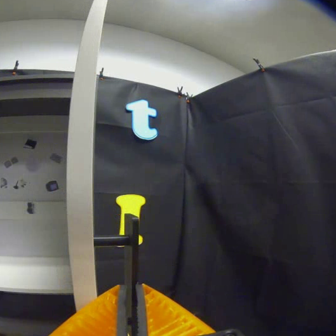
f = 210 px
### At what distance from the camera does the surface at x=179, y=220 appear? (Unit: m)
About 1.010 meters from the camera.

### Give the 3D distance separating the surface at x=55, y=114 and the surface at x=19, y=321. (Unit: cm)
Roughly 83.0 centimeters in a straight line.

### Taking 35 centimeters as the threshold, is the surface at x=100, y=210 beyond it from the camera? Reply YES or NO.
YES

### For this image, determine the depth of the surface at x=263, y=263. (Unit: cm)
Somewhere near 68.4 centimeters.

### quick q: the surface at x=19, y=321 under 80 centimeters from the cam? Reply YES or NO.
YES

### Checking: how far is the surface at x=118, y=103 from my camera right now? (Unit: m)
Its depth is about 0.936 meters.

